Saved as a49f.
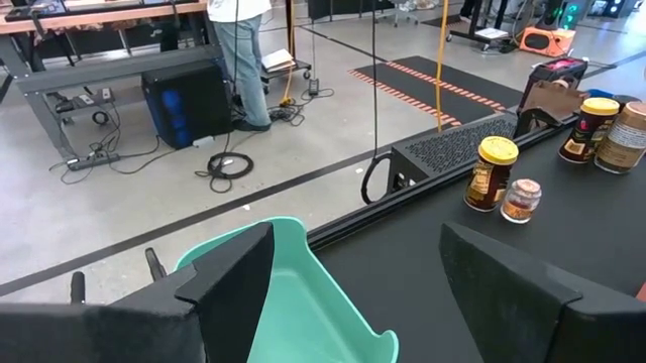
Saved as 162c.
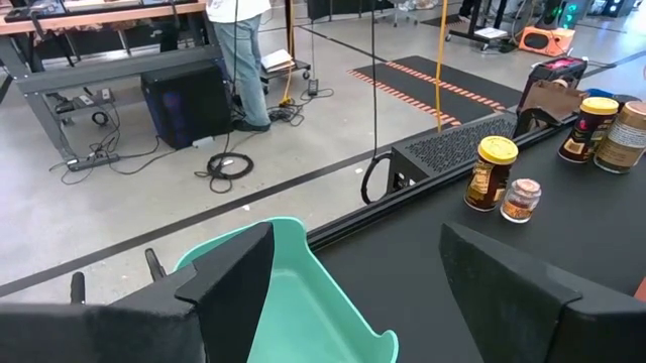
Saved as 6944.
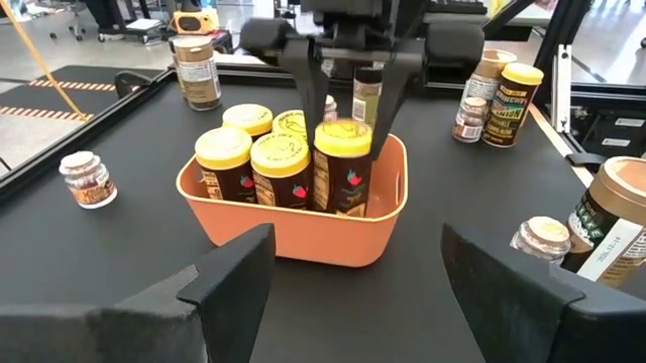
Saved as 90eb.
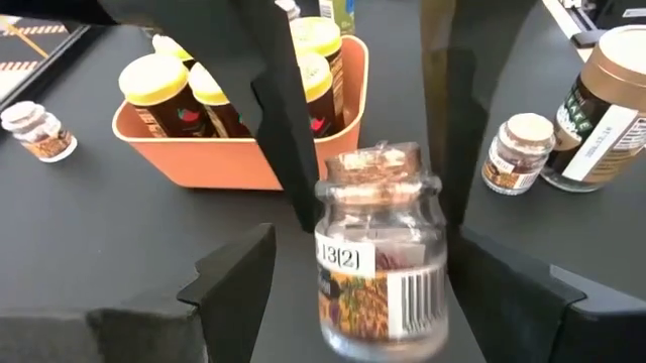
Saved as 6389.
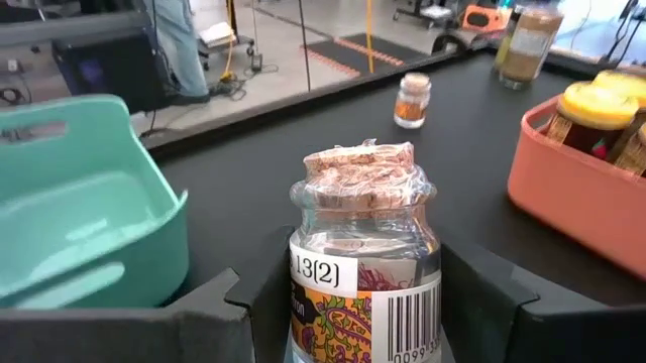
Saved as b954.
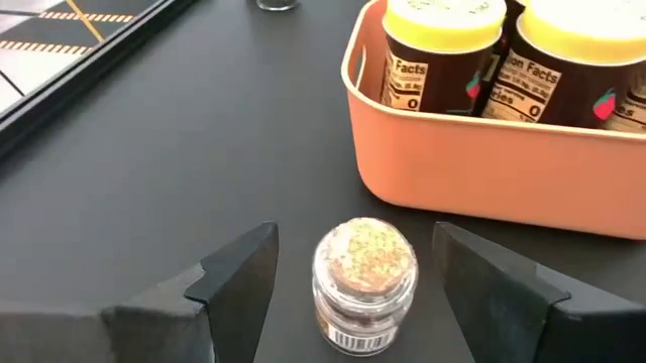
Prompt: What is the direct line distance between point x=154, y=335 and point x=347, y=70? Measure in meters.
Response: approximately 0.14 meters

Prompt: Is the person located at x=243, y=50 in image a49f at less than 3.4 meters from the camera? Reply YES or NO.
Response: YES

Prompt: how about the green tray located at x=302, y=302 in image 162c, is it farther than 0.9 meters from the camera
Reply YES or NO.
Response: NO

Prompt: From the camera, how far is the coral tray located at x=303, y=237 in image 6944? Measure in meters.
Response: approximately 0.28 meters

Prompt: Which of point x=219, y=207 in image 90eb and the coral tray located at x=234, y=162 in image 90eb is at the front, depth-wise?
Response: the coral tray located at x=234, y=162 in image 90eb

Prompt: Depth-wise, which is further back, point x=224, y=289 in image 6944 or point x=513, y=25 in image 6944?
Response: point x=513, y=25 in image 6944

